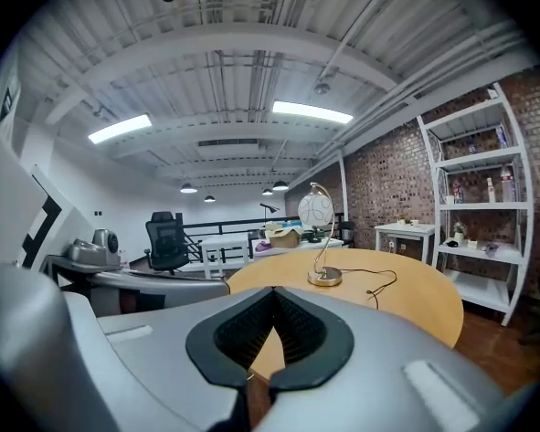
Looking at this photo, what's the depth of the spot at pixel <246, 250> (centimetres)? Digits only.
162.7
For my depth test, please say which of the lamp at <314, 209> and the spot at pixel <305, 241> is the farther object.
spot at pixel <305, 241>
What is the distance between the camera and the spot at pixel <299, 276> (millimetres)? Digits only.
601
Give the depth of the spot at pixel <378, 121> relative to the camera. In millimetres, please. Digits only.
1814
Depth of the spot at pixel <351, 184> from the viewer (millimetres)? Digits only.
2888
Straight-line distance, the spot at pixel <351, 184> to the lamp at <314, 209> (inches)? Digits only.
121.0
